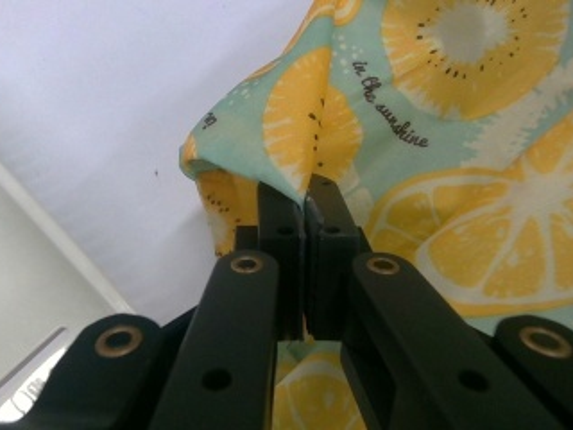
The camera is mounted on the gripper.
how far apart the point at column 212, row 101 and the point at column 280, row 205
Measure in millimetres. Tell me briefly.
They're about 109 millimeters apart.
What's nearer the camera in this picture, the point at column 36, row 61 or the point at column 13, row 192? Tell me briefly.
The point at column 13, row 192 sits closer.
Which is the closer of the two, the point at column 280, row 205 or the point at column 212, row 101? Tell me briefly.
The nearer one is the point at column 280, row 205.
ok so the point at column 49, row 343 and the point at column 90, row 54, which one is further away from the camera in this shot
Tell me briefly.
That's the point at column 90, row 54.
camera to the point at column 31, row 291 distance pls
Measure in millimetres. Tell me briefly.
146 millimeters from the camera.
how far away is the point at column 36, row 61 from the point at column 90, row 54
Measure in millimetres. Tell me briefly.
My estimate is 26 millimeters.
